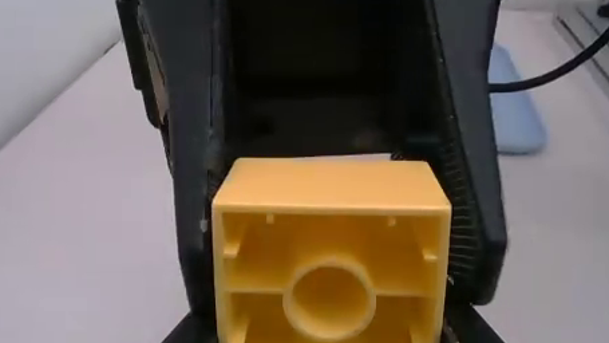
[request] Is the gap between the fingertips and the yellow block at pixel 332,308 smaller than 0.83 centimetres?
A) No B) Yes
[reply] A
